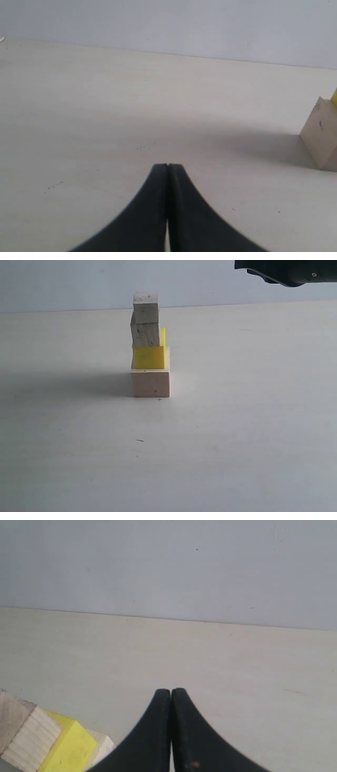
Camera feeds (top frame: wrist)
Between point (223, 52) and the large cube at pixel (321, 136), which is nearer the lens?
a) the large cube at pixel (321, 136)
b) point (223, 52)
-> a) the large cube at pixel (321, 136)
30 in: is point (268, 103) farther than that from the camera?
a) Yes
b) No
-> b) No
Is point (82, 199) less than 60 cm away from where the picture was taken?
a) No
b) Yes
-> b) Yes
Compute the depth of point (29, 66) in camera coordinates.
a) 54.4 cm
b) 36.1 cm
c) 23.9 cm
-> a) 54.4 cm
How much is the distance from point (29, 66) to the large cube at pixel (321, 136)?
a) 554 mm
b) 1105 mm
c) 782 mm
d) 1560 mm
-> a) 554 mm
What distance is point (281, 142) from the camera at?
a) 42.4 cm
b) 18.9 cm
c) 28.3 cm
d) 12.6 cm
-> a) 42.4 cm
